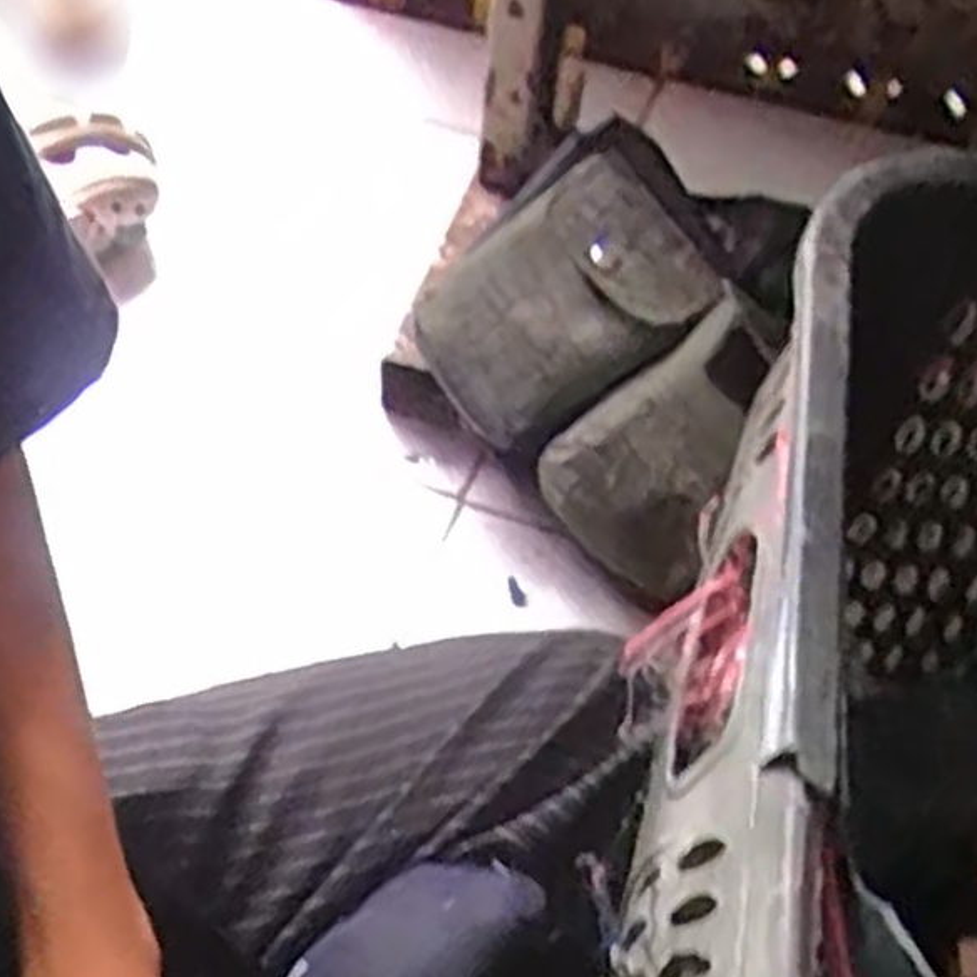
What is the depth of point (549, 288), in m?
0.714
